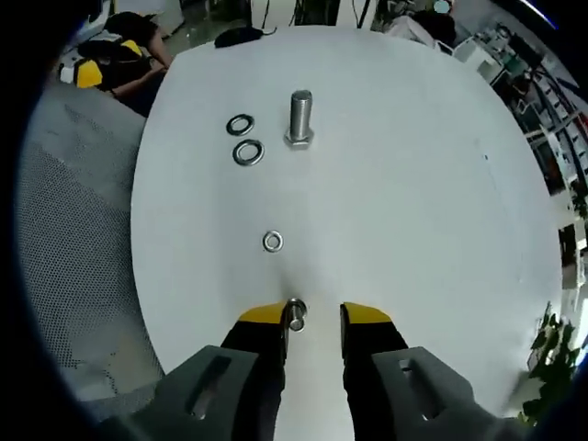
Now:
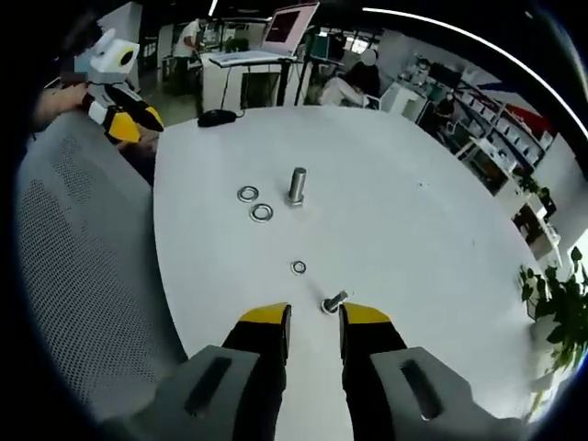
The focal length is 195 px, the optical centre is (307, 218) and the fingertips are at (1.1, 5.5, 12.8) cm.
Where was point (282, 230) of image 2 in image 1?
[269, 179]
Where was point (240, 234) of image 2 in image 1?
[217, 180]
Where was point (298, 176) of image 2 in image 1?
[298, 104]
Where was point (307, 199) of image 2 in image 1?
[318, 139]
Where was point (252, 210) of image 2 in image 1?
[237, 148]
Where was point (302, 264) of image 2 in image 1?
[277, 239]
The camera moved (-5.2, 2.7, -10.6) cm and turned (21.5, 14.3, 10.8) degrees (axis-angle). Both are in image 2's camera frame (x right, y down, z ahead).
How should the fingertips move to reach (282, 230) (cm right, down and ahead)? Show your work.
In image 1: (269, 179)
Lens distortion: small
Without the rotation = (269, 179) rotated by (-21.5, -14.3, -10.8) degrees = (214, 266)
Parallax in x = 214 - 282 = -68 px
Pixels from centre = 214 - 307 = -93 px
Depth = (focal length * move right - pixels from centre * move ahead) / parallax = (195 * (-5.2) - (-93) * (-10.6)) / (-68) = (-1014 - 985.8) / (-68) = -1999.8 / (-68) = 29.4 cm
Right of the camera = (x - centre x) * depth / focal length = (282 - 307) * 29.4 / 195 = -3.8 cm
Down from the camera = (y - centre y) * depth / focal length = (230 - 218) * 29.4 / 195 = 1.8 cm
From the fingertips = (right, down, depth) - fingertips = (-3.8, 1.8, 29.4) - (1.1, 5.5, 12.8) = (-4.9, -3.7, 16.6) cm
Between the fingers? no
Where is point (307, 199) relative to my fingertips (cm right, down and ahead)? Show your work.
In image 1: (318, 139)
Lens distortion: small
Without the rotation = (318, 139) rotated by (-21.5, -14.3, -10.8) degrees = (262, 219)
Parallax in x = 262 - 307 = -45 px
Pixels from centre = 262 - 307 = -45 px
Depth = (focal length * move right - pixels from centre * move ahead) / parallax = (195 * (-5.2) - (-45) * (-10.6)) / (-45) = (-1014 - 477) / (-45) = -1491 / (-45) = 33.1 cm
Right of the camera = (x - centre x) * depth / focal length = (307 - 307) * 33.1 / 195 = 0.0 cm
Down from the camera = (y - centre y) * depth / focal length = (199 - 218) * 33.1 / 195 = -3.2 cm
From the fingertips = (right, down, depth) - fingertips = (0.0, -3.2, 33.1) - (1.1, 5.5, 12.8) = (-1.1, -8.7, 20.3) cm
Between the fingers? no
